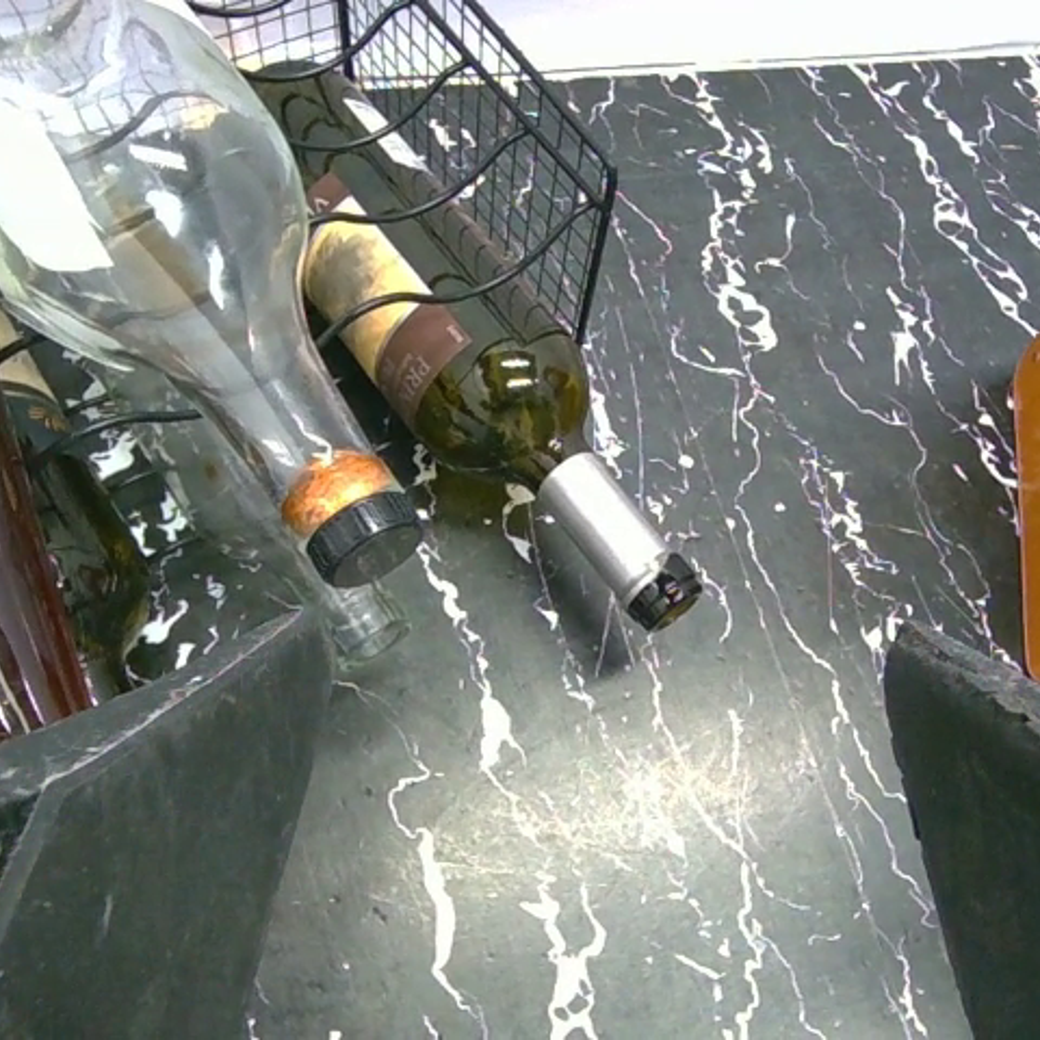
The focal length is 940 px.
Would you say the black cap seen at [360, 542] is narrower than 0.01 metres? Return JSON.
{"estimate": false}
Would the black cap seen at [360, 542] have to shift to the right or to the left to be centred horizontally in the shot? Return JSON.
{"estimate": "right"}
